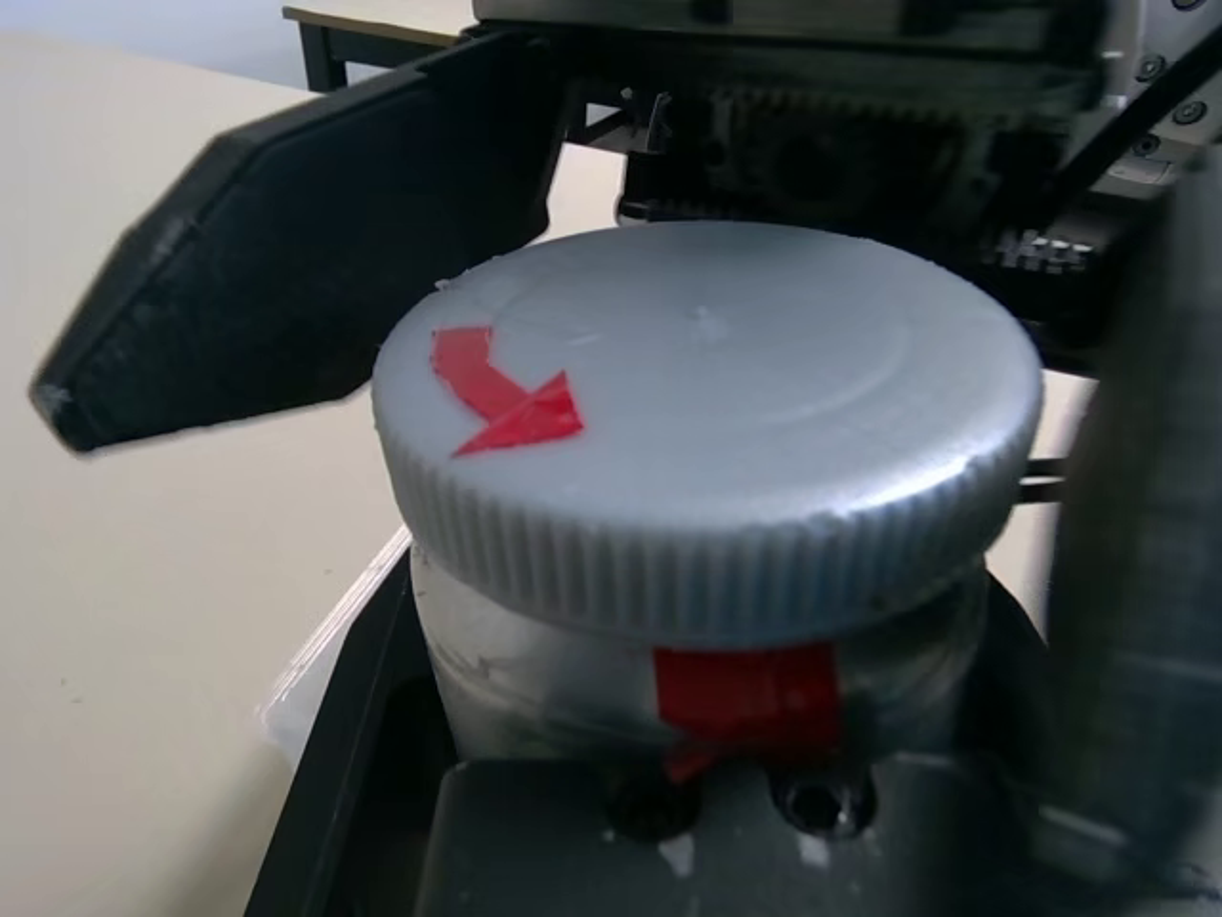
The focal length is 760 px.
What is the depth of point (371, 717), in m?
0.08
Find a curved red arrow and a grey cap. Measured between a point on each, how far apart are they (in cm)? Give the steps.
Curved red arrow: at (524, 419), depth ≈ 6.3 cm
Grey cap: at (673, 434), depth ≈ 5.9 cm
Difference across the image ≈ 1.2 cm
Depth difference = 6.3 − 5.9 = 0.4 cm
Straight-line distance = √(difference across the image² + depth difference²) = √(1.2² + 0.4²) = 1.3 cm
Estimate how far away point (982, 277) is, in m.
0.11
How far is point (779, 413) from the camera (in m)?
0.06
